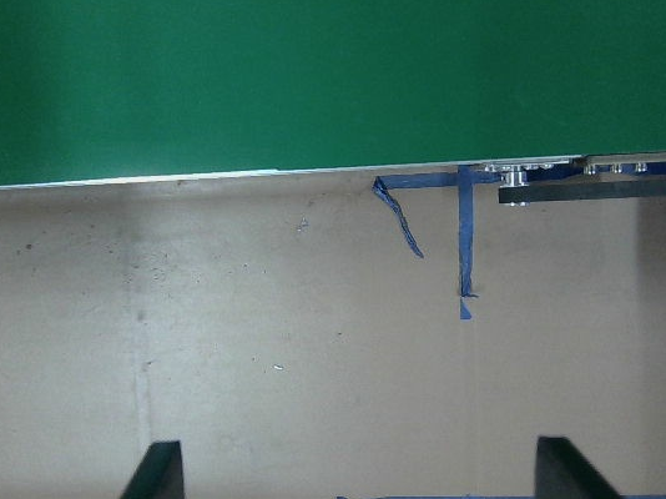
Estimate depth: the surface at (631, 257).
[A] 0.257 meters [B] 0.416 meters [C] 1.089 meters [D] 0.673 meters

[B]

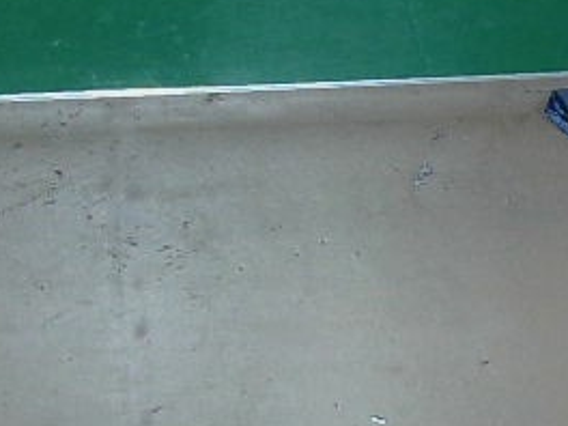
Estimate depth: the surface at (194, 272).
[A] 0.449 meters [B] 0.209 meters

[A]

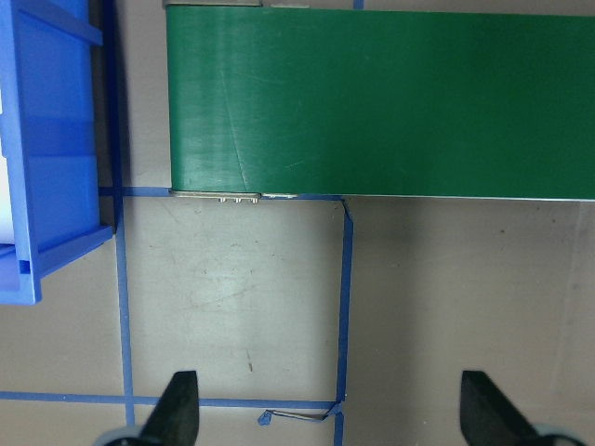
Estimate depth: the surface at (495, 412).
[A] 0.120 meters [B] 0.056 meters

[A]

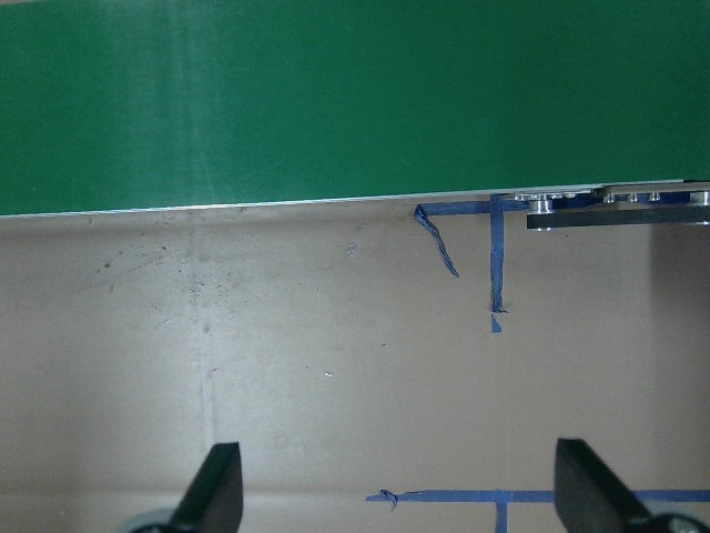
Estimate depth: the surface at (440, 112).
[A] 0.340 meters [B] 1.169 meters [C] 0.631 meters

[A]

